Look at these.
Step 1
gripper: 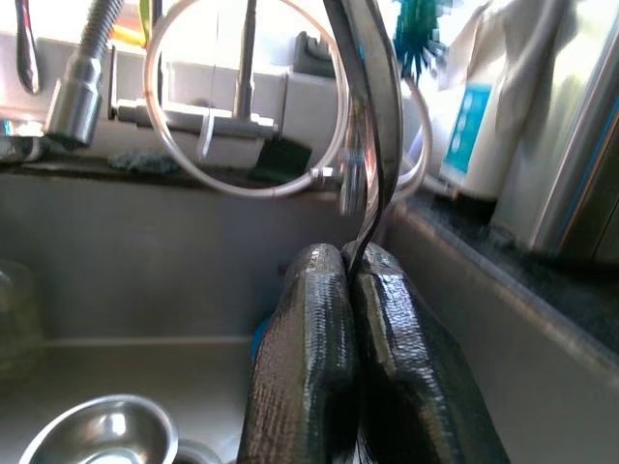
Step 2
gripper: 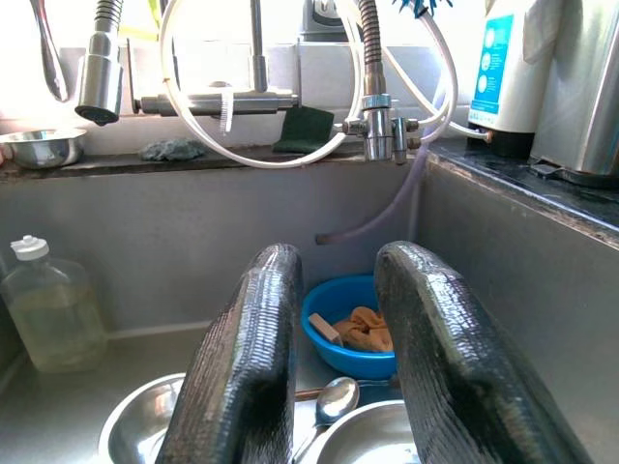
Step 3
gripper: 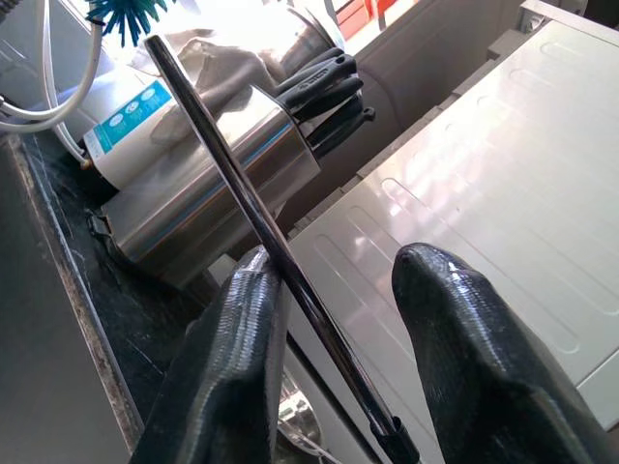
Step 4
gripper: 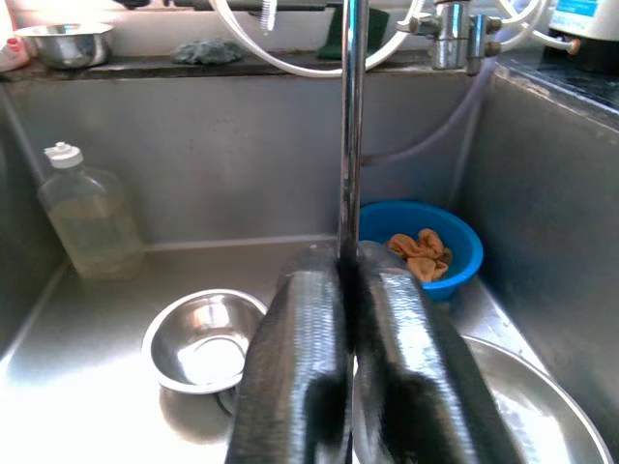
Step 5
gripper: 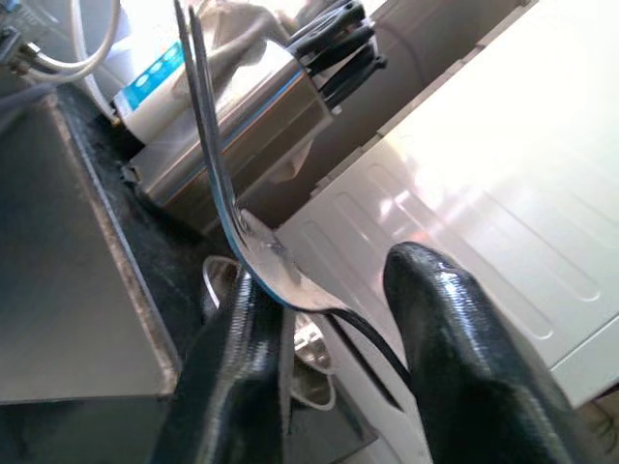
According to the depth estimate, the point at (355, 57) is 49.4 cm from the camera.
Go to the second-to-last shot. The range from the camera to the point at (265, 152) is 46.8 cm.
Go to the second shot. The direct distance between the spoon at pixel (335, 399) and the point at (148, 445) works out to 18.8 cm.
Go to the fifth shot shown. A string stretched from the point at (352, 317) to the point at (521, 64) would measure 78.9 cm.
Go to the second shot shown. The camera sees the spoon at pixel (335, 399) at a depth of 40.0 cm.
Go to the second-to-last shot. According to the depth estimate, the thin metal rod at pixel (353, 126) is 7.6 cm from the camera.
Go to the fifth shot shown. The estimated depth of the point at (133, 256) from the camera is 33.5 cm.
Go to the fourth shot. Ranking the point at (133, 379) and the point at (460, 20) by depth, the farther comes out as the point at (133, 379).
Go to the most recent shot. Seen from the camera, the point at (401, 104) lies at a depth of 83.5 cm.
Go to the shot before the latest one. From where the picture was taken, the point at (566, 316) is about 33.3 cm away.
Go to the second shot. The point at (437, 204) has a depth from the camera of 46.3 cm.
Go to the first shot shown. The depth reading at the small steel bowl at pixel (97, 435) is 37.1 cm.
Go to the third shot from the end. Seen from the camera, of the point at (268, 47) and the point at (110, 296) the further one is the point at (268, 47).
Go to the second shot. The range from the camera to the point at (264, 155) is 47.5 cm.
